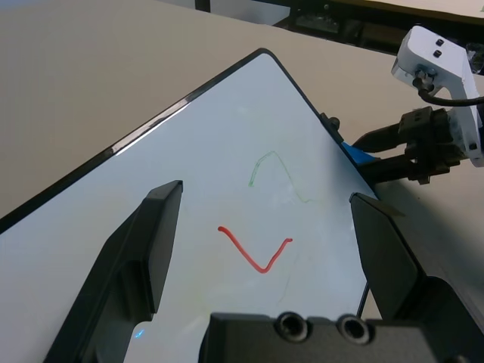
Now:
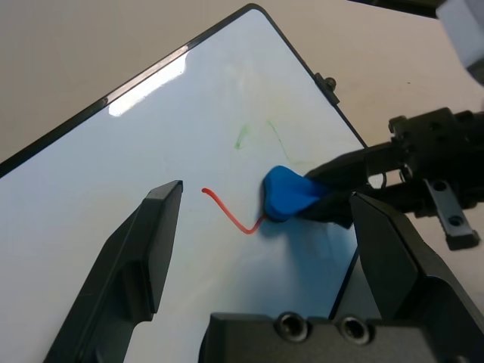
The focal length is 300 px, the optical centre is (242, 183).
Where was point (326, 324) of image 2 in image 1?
on the gripper
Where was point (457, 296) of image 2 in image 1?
on the gripper
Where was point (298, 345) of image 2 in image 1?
on the gripper
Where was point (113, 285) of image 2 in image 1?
on the gripper
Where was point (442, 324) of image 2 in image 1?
on the gripper
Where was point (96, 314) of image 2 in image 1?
on the gripper
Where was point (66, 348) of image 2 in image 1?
on the gripper
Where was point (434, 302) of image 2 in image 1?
on the gripper
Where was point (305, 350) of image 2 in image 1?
on the gripper
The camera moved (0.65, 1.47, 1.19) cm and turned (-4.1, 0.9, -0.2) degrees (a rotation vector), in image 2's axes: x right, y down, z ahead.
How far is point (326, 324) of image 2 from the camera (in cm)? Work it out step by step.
Match in image 1: it moves with the camera, so can't triangulate
Depth ≈ 6.0 cm
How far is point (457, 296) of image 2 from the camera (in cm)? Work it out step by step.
Match in image 1: it moves with the camera, so can't triangulate
Depth ≈ 7.2 cm
